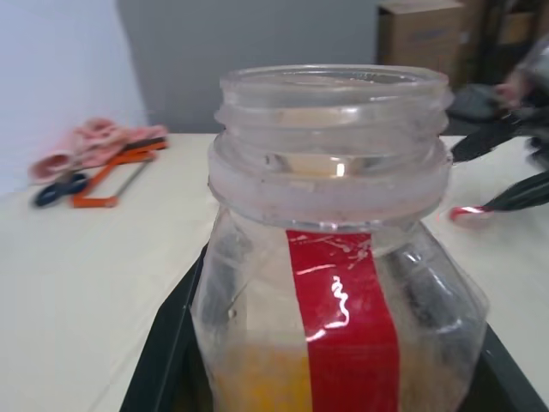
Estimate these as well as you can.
how far away is pixel [504, 228] from the camera in this shot
A rough figure will do.
=> 33 centimeters or so.
How far is pixel [102, 177] from me, looking through this camera? A rough figure will do.
=> That's 56 centimeters.
distance camera pixel [485, 349]
A rough figure will do.
=> Maybe 6 centimeters.
